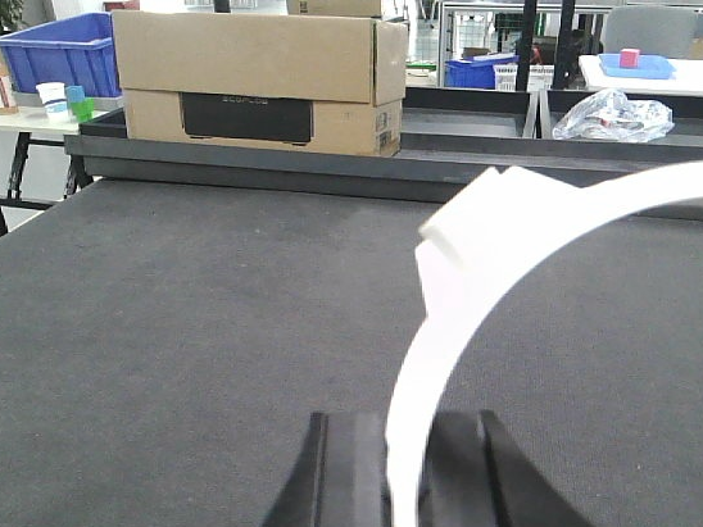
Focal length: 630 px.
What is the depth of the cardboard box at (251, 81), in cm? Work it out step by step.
Real size ≈ 51.0 cm
Opposite edges: (119, 76), (404, 88)
Size in the image = √((404 - 119)² + (88 - 76)²) = 285 px
Depth = focal length · real size / size in the image = 630 · 51.0 / 285 = 112.7 cm
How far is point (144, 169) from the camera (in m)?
1.197
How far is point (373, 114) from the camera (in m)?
1.107
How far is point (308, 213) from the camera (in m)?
1.078
